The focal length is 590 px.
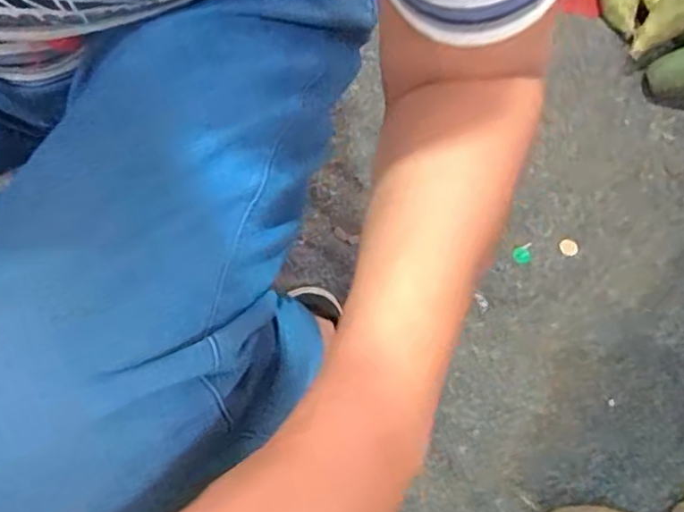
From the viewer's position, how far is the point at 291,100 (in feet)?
1.024

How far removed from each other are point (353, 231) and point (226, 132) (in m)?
0.424

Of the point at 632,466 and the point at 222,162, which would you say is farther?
the point at 632,466

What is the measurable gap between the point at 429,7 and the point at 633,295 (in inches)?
21.85

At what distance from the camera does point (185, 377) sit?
206mm

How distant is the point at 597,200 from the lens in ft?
2.396

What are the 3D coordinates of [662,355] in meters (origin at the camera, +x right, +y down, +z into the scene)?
(0.353, 0.113, 0.673)

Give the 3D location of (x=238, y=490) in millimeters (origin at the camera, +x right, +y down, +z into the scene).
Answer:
(-32, 72, 174)

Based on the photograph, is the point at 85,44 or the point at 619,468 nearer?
the point at 85,44

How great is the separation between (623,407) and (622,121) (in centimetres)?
34.7

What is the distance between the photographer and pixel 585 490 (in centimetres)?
62.3

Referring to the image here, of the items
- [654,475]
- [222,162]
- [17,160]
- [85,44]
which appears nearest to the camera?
[222,162]

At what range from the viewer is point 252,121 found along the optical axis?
282mm

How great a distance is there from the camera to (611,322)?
0.684 meters

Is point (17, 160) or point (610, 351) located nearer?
point (17, 160)

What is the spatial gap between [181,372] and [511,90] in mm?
187

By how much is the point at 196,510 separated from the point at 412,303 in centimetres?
10.1

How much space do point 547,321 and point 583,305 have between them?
0.146ft

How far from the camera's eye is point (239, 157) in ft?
0.873

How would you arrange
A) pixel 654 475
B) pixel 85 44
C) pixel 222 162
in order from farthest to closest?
1. pixel 654 475
2. pixel 85 44
3. pixel 222 162

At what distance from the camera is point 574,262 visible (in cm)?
70.6

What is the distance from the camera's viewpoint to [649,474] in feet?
2.084

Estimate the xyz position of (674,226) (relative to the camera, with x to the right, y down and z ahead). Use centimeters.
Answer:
(38.4, -3.1, 72.0)
